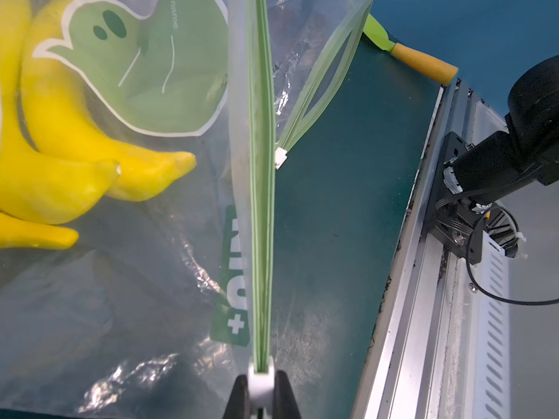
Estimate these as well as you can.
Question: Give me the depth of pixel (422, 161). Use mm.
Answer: 353 mm.

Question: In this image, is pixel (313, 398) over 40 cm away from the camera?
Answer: No.

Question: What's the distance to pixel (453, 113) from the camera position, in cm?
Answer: 43.4 cm.

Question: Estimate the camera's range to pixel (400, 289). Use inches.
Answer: 9.6 in.

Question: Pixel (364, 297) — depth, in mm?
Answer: 223 mm.

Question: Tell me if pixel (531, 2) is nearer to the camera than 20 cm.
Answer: No.

